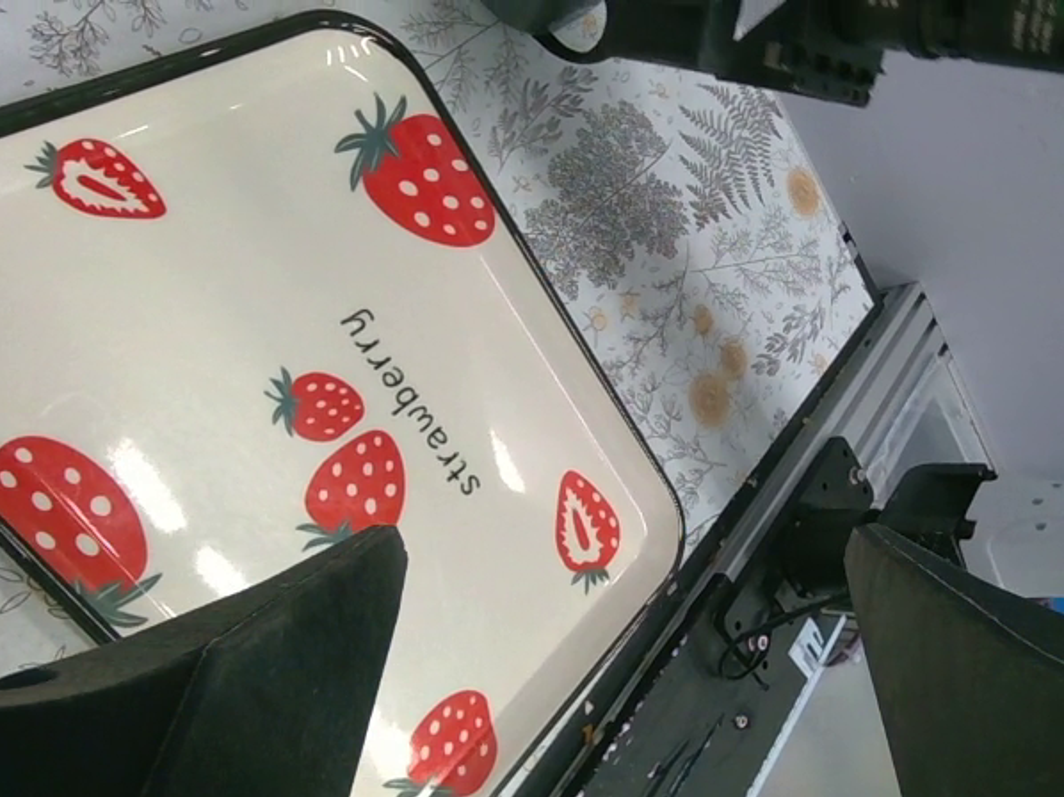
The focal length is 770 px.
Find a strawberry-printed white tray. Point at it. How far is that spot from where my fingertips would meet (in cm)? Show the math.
Where the fingertips would meet: pixel (629, 531), depth ≈ 14.9 cm
Strawberry-printed white tray: pixel (235, 354), depth ≈ 33.1 cm
Ahead = object depth − fingertip depth = 33.1 − 14.9 = 18.2 cm
Right of the fingertips ≈ -17.4 cm
Down from the fingertips ≈ -5.4 cm
Distance = √(ahead² + right² + down²) = √(18.2² + (-17.4)² + (-5.4)²) = 25.8 cm
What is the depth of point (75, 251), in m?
0.295
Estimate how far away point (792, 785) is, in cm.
55.0
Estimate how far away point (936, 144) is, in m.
0.644
